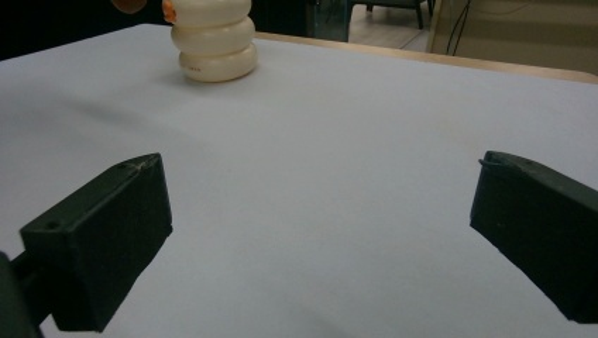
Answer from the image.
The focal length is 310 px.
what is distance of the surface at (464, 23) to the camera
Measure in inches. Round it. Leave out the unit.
52
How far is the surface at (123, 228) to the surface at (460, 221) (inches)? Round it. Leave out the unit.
7
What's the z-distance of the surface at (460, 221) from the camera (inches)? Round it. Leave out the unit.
8
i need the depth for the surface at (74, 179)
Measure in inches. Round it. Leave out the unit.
10
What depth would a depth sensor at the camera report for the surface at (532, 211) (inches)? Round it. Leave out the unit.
3
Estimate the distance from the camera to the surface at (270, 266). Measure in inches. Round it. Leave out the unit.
7
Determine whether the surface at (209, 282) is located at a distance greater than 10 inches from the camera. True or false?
False.
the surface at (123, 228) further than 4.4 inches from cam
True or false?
False.
